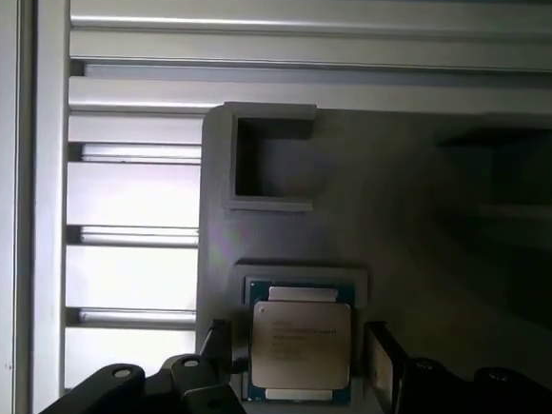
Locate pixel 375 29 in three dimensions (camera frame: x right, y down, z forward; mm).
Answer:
(47, -84, 180)

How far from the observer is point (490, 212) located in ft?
0.46

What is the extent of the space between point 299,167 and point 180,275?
76 mm

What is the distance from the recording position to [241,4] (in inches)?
7.04

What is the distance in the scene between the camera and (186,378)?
0.322 ft

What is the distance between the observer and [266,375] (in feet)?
0.52

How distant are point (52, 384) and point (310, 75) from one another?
0.636ft

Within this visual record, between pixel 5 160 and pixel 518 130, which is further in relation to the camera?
pixel 5 160

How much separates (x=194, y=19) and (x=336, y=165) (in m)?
0.10

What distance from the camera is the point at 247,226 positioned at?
6.72 inches

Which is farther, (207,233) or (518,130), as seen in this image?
(207,233)

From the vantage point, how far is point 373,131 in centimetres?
17.5

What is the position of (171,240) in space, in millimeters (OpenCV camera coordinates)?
(-50, 16, 179)

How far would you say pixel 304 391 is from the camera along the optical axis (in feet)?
0.52

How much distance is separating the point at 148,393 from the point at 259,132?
0.345 feet

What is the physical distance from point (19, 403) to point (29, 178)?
109mm

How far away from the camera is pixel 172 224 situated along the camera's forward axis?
0.583ft

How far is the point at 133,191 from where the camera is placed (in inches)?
6.99

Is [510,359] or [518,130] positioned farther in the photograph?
[510,359]

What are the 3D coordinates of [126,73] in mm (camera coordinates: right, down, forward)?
(-72, -64, 179)

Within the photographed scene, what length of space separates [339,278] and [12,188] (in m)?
0.16
